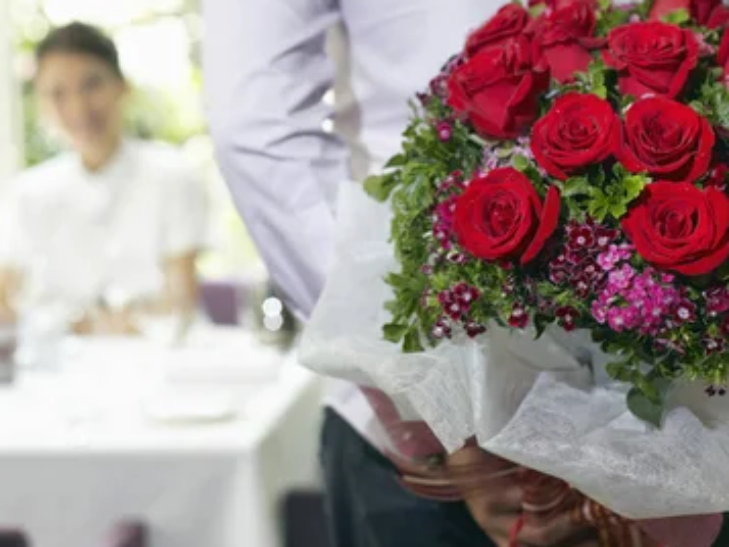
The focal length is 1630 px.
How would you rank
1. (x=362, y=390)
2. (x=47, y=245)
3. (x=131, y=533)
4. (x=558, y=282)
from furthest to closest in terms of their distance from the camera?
(x=47, y=245)
(x=131, y=533)
(x=362, y=390)
(x=558, y=282)

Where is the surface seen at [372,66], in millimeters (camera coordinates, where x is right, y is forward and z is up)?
(7, 1469, 187)

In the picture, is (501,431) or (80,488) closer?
(501,431)

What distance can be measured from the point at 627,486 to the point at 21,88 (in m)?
5.51

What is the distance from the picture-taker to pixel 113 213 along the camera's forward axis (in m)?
4.93

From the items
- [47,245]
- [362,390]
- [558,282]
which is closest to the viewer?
[558,282]

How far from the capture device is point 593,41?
124 centimetres

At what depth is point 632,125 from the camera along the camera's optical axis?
115cm

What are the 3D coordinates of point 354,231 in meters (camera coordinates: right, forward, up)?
(-0.01, 1.32, 0.03)

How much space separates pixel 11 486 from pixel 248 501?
0.39 m

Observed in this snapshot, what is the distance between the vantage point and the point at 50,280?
4909 millimetres

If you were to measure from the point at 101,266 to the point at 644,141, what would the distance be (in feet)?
12.9

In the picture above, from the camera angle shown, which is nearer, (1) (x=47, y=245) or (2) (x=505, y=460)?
(2) (x=505, y=460)

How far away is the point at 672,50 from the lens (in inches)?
46.8

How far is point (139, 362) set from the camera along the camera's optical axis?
136 inches

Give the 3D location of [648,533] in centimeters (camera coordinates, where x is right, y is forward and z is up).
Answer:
(22, 130, -21)

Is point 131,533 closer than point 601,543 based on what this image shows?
No

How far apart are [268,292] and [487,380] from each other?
2.43 m

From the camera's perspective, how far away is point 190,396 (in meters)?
2.87

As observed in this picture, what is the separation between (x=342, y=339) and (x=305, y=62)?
0.94 feet

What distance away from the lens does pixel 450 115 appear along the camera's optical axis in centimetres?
125

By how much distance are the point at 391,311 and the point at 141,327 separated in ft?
8.34

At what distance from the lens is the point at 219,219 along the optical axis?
6685 millimetres
